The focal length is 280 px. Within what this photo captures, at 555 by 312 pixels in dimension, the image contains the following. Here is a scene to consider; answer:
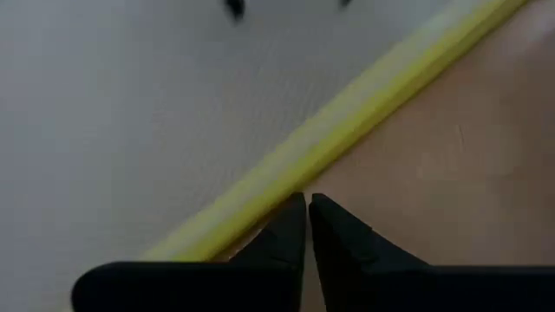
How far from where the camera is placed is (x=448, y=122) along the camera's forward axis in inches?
4.73

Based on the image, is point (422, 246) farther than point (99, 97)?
No

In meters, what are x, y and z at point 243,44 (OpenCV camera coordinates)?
(-0.017, -0.056, 0.140)

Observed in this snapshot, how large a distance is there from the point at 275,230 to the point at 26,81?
0.162 meters

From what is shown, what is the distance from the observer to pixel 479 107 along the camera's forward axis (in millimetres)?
121

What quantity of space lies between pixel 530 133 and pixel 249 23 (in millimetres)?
136

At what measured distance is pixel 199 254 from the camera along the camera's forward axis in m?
0.111

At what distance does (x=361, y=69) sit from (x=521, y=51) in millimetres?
73

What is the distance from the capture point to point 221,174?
0.395 ft

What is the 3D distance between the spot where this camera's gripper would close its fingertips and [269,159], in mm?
25

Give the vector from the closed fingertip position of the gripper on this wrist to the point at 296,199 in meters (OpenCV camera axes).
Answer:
(-0.004, -0.004, -0.011)

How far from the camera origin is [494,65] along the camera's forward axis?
125mm

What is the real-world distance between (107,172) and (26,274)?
51mm

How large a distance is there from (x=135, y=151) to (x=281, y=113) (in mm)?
69

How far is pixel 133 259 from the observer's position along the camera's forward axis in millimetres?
114

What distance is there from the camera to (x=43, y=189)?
5.01 inches

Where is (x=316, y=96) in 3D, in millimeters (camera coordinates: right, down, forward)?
(18, -27, 127)

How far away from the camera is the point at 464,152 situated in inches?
4.57

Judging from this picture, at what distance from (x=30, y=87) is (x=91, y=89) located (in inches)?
1.36

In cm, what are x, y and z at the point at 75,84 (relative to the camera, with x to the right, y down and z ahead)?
(-10.4, -3.7, 14.4)

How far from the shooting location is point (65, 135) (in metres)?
0.135

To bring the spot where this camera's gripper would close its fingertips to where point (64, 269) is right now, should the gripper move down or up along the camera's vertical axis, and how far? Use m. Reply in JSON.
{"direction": "down", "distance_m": 0.028}

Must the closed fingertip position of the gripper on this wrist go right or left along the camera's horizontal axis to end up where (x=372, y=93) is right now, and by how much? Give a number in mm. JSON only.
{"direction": "right", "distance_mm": 29}

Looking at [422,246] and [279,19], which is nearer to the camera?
[422,246]
